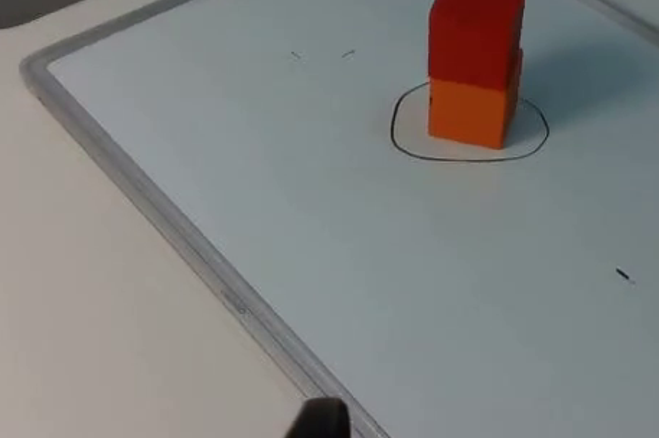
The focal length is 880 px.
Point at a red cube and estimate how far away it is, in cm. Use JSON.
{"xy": [476, 29], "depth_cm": 52.6}
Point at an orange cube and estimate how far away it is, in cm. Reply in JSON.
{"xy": [473, 111], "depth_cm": 57.0}
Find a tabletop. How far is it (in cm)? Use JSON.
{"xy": [56, 320], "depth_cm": 50.7}
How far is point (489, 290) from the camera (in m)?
0.509
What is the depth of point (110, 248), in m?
0.543
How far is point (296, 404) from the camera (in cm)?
46.5
